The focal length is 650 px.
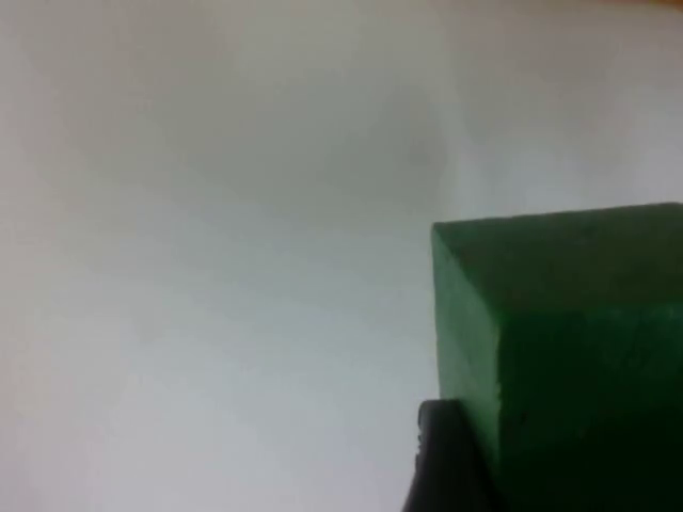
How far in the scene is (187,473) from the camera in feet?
0.760

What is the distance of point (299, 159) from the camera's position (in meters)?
0.201

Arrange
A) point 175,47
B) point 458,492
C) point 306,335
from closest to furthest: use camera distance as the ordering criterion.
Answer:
1. point 458,492
2. point 175,47
3. point 306,335

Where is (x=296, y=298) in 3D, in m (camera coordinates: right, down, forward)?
(-0.016, 0.010, 0.214)

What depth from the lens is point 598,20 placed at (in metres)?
0.190

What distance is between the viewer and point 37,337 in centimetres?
21.7

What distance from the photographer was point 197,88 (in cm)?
19.4

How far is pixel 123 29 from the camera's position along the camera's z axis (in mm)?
189

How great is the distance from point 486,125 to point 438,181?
2.2 centimetres

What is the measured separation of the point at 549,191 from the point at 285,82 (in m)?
0.087

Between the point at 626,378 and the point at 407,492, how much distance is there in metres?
0.162

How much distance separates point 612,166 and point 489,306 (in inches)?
5.31

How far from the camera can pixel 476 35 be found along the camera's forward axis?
7.51 inches

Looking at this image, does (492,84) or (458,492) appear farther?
(492,84)

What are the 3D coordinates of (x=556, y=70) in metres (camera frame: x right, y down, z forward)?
(0.062, -0.058, 0.194)

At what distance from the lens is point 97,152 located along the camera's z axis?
0.655 ft

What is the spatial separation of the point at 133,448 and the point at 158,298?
0.056 metres

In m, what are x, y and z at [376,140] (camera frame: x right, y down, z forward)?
(0.009, -0.039, 0.200)

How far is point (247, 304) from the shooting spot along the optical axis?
0.215m

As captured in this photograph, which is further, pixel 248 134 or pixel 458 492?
pixel 248 134

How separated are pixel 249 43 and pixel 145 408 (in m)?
0.125

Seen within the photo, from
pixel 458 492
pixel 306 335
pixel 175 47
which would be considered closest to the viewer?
pixel 458 492

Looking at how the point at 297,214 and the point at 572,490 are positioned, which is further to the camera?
the point at 297,214
